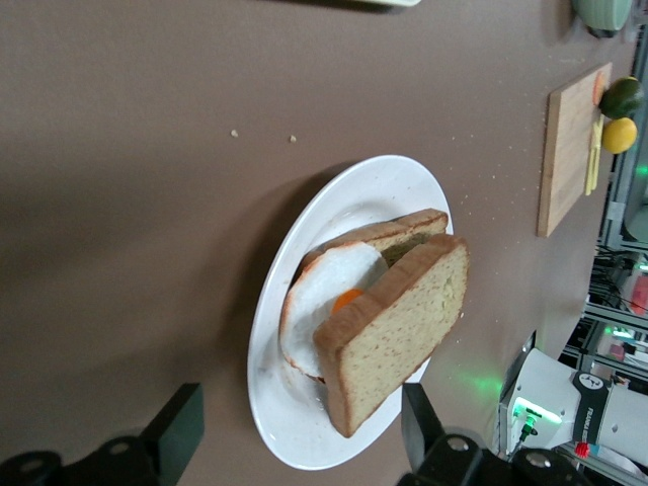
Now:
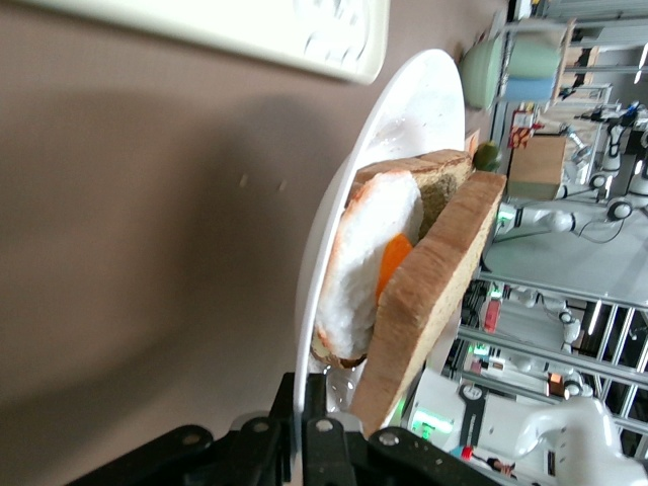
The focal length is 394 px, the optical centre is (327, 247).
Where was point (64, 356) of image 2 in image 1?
[22, 317]
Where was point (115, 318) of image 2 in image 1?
[81, 281]
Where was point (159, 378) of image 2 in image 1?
[146, 343]
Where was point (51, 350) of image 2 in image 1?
[5, 311]
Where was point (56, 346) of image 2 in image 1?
[11, 307]
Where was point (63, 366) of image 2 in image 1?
[23, 326]
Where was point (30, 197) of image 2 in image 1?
out of view
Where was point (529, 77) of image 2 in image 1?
out of view
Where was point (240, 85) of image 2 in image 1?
[215, 24]
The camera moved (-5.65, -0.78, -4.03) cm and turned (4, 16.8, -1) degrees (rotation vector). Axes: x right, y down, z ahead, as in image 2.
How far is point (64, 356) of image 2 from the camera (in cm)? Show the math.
Same point in image 1: (22, 317)
Lens distortion: small
Without the rotation = (22, 317) rotated by (-4, -16.8, 1) degrees = (-238, 369)
Disparity in x = -238 - 64 = -302 px
Pixels from centre = -238 - 327 = -565 px
Depth = (focal length * move right - pixels from centre * move ahead) / disparity = (394 * (-5.65) - (-565) * (-4.03)) / (-302) = (-2226.1 - 2276.95) / (-302) = -4503.05 / (-302) = 14.9 cm
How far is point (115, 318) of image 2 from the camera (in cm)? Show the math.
Same point in image 1: (81, 281)
Lens distortion: small
Without the rotation = (81, 281) rotated by (-4, -16.8, 1) degrees = (-128, 316)
Disparity in x = -128 - 115 = -243 px
Pixels from centre = -128 - 327 = -455 px
Depth = (focal length * move right - pixels from centre * move ahead) / disparity = (394 * (-5.65) - (-455) * (-4.03)) / (-243) = (-2226.1 - 1833.65) / (-243) = -4059.75 / (-243) = 16.7 cm
